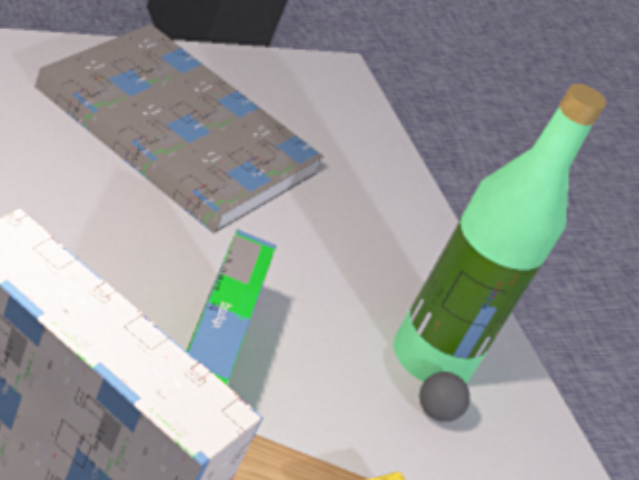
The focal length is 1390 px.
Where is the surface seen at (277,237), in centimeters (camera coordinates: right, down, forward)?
(-4.0, -0.3, 132.2)

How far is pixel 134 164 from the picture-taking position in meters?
1.319

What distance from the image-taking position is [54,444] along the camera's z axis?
79.9cm

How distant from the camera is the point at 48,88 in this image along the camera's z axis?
1.349 meters

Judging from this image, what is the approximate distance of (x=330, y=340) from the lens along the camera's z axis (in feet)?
4.080

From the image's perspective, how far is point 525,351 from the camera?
1327 millimetres

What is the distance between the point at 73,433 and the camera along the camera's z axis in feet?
2.572

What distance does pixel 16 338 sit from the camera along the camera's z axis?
30.76 inches

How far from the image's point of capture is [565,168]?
44.15 inches

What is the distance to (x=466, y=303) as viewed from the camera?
1.185 meters
